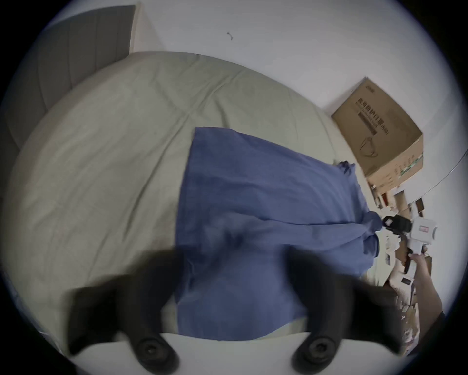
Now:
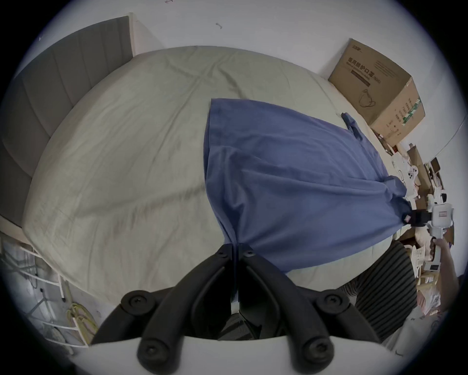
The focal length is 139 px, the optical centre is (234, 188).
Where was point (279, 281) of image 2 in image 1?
on the gripper
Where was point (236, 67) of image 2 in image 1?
[235, 98]
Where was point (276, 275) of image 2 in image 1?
on the gripper
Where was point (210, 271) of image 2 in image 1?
on the gripper
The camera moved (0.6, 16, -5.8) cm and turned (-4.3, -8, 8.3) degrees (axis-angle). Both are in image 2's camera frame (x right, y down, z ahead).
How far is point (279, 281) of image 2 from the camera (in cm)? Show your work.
In image 1: it moves with the camera, so can't triangulate
Depth ≈ 5.8 cm
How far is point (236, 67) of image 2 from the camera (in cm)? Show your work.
In image 1: (235, 98)
Lens distortion: too large to triangulate
Depth ≈ 38.8 cm
